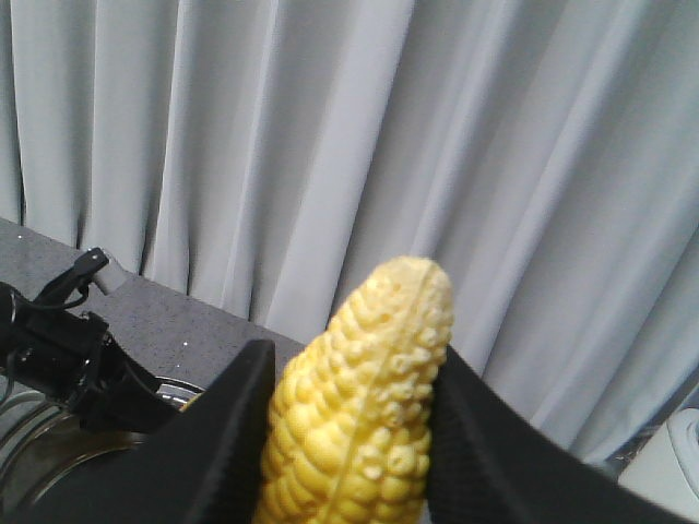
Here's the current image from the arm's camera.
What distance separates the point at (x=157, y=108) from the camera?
79.7 cm
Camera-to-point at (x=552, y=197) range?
65.5 cm
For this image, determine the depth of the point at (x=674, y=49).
59.1 cm
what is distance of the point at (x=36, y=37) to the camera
78.0 cm
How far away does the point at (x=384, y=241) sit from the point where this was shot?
79.4 cm
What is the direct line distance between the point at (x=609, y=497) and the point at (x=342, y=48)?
66.7 cm
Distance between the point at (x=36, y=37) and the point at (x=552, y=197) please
74.2 cm
